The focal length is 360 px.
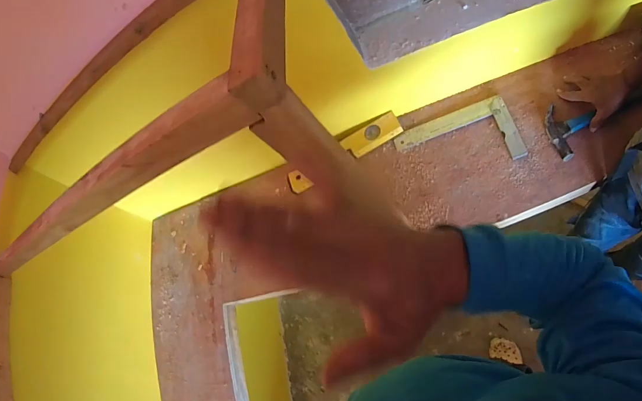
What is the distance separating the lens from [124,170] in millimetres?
304

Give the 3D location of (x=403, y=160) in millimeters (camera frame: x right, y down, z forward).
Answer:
(175, -84, 750)

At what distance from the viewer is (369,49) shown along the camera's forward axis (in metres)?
0.655

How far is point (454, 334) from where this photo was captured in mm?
1208

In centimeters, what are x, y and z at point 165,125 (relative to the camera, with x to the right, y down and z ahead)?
(-12.7, -5.8, 27.0)

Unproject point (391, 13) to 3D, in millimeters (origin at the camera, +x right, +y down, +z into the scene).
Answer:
(142, -387, 669)

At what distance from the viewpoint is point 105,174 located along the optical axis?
1.014 feet

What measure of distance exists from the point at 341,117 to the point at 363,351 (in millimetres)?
654

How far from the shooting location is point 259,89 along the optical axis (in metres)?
0.239

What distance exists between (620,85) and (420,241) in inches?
22.86

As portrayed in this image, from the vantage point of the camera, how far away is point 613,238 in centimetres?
60.1

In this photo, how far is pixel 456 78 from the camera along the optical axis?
0.692 meters

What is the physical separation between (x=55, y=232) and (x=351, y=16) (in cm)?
65.8

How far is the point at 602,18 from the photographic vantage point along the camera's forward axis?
526mm

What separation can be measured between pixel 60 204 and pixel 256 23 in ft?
1.033

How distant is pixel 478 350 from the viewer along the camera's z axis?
115.5 cm
